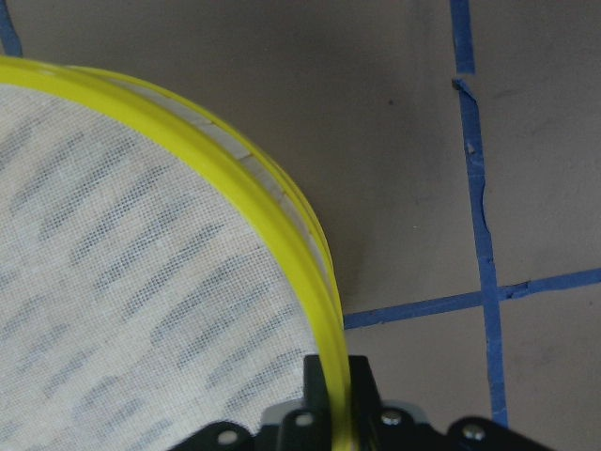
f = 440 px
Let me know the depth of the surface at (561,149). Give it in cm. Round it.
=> Close to 25 cm.
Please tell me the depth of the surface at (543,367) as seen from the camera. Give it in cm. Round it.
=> About 28 cm.
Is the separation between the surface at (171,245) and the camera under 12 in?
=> Yes.
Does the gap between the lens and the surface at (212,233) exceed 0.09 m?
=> Yes.
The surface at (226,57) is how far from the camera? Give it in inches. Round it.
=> Its depth is about 9 in.
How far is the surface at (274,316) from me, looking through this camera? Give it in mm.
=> 181 mm, roughly.
